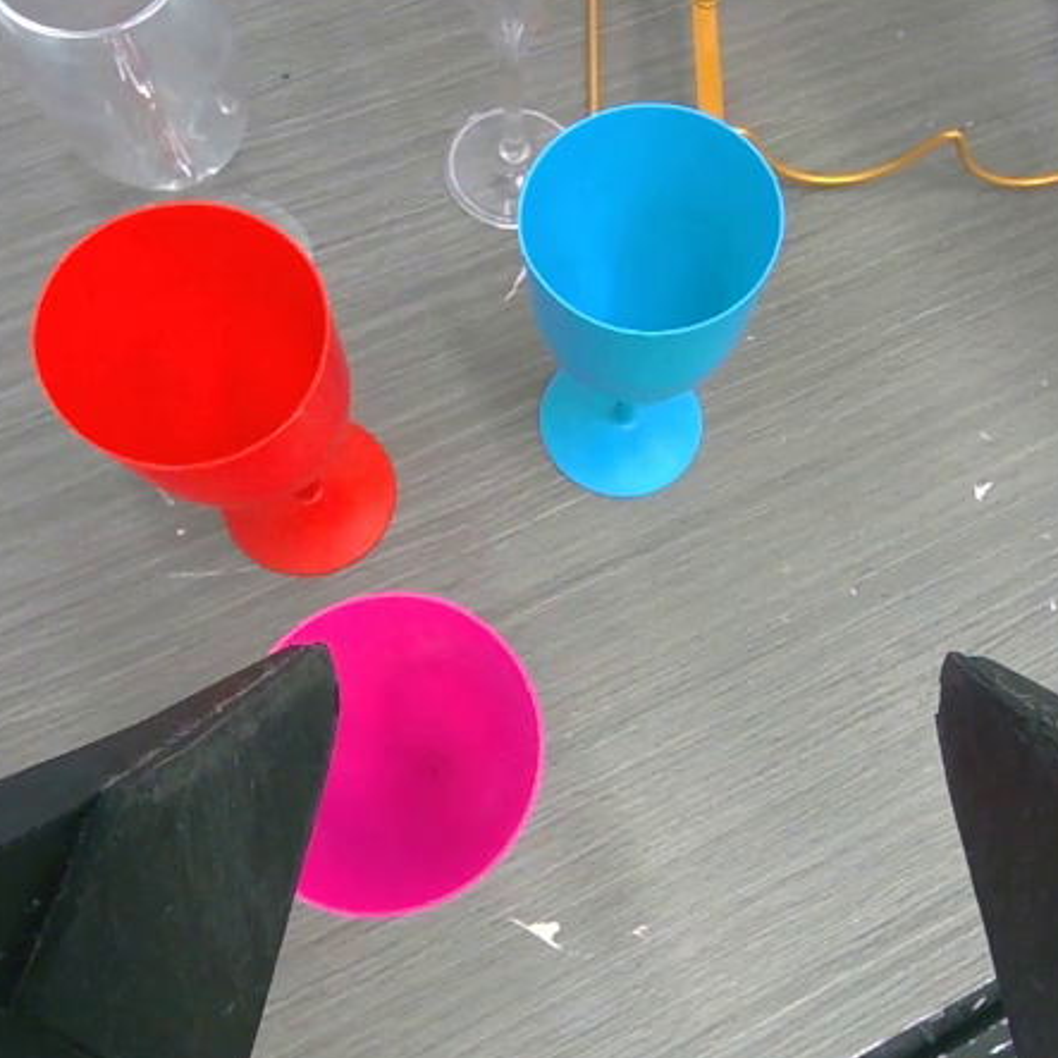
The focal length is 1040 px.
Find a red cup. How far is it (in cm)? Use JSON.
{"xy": [192, 366], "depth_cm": 35.9}
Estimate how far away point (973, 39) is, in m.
0.56
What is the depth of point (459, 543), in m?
0.46
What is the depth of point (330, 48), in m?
0.52
